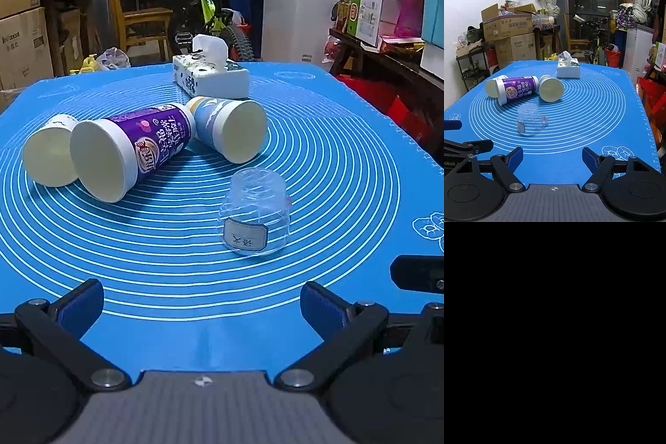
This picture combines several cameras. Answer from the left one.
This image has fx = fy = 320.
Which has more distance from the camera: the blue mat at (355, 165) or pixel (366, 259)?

blue mat at (355, 165)

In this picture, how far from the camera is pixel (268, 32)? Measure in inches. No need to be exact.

68

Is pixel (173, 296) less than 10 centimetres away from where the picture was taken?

nope

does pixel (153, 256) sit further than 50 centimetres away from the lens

nope

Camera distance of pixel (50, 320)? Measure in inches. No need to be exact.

3

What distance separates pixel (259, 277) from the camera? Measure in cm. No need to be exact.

23

